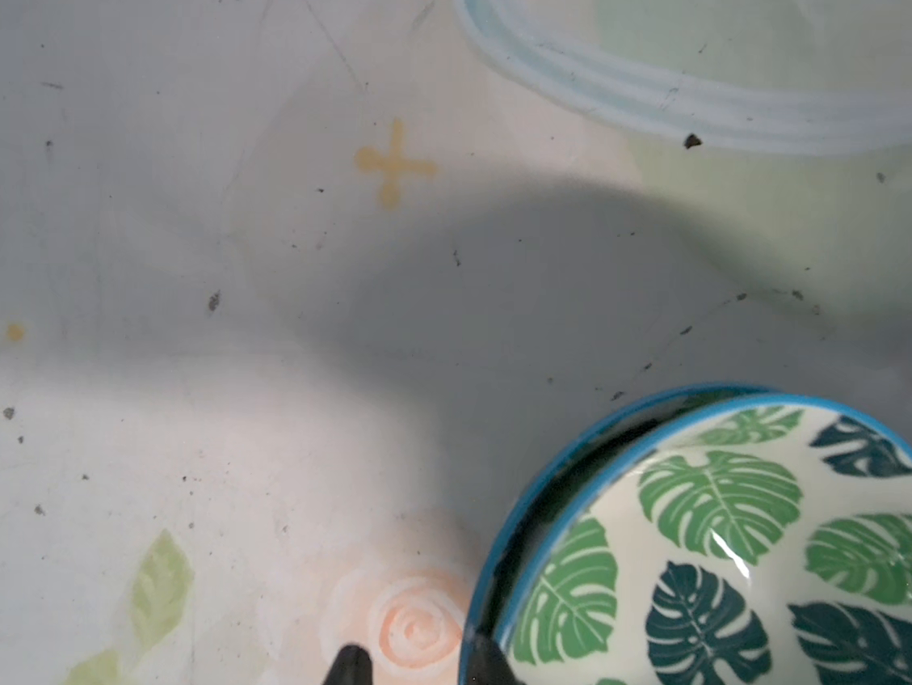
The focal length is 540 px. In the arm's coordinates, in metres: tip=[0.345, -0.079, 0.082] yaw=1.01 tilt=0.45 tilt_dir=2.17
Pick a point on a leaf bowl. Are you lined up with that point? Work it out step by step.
Leaf bowl: at (724, 599)
Spot straight below the gripper: (378, 497)
Offset right in the picture ≈ 0.100 m
Offset up in the picture ≈ -0.028 m
Picture right, in the arm's axes = (cos(yaw), sin(yaw)) = (cos(1.01), sin(1.01)) = (0.532, 0.847)
Picture up, in the arm's axes = (-sin(yaw), cos(yaw)) = (-0.847, 0.532)
Move = offset right * picture right + offset up * picture up = 0.100 * (0.532, 0.847) + (-0.028) * (-0.847, 0.532) = (0.077, 0.070) m
Goal = tip + move = (0.345, -0.079) + (0.077, 0.070) = (0.422, -0.009) m
Distance to move = sqrt(0.077^2 + 0.070^2) = 0.104 m
Lined up (within 0.02 m)? 0.104 >= 0.02, so no
